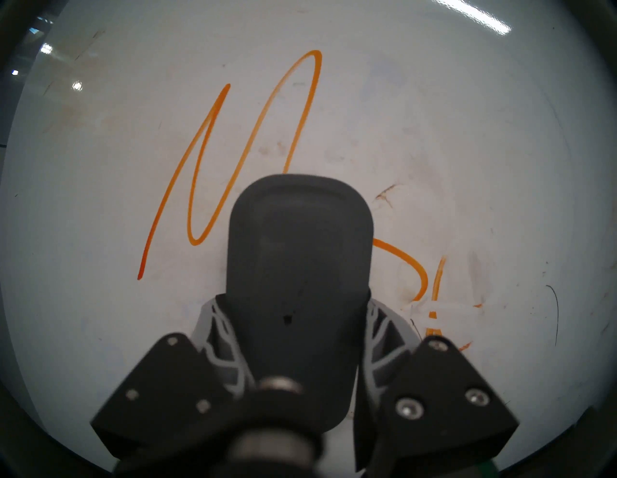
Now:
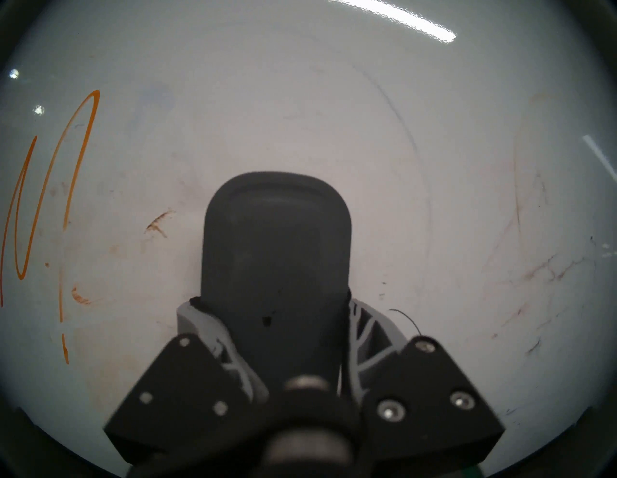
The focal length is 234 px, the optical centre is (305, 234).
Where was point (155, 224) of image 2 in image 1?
[384, 194]
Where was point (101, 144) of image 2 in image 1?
[330, 109]
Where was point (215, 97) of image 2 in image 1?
[440, 83]
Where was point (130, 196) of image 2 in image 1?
[361, 165]
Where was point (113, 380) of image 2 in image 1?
hidden
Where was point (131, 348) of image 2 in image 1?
hidden
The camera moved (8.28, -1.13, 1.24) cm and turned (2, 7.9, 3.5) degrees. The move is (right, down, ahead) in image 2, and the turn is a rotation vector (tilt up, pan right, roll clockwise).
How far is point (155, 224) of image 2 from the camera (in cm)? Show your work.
Match in image 1: (384, 194)
Lens distortion: too large to triangulate
Depth by eye: about 9.4 cm
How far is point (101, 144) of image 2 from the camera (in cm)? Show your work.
Match in image 1: (330, 109)
Lens distortion: too large to triangulate
Depth by eye: about 8.8 cm
